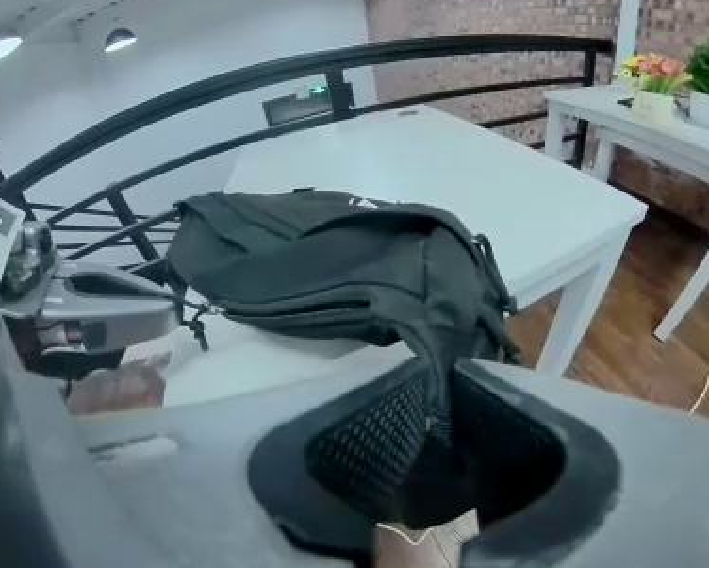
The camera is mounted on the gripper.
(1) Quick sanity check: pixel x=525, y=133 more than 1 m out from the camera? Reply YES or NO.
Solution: YES.
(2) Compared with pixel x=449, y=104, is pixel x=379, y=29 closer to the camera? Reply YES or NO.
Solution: NO.
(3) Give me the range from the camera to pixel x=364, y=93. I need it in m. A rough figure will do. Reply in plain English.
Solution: I'd estimate 5.4 m.
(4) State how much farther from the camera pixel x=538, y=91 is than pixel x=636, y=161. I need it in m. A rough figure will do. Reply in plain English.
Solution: Estimated 0.5 m.
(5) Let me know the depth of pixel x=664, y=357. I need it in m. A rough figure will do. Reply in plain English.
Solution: I'd estimate 0.7 m.
